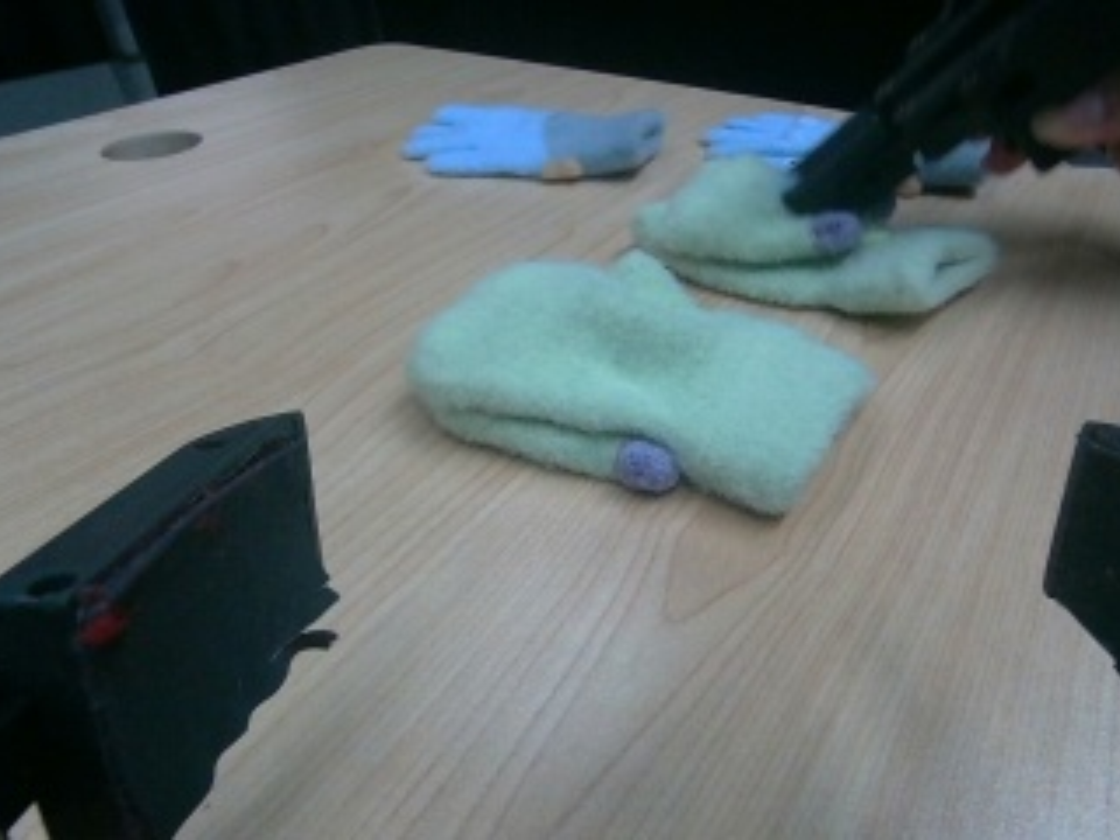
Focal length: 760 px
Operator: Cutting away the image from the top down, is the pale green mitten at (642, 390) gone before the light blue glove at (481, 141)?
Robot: no
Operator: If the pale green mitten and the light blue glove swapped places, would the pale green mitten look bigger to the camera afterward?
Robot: no
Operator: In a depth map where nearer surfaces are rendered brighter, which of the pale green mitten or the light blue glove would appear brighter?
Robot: the pale green mitten
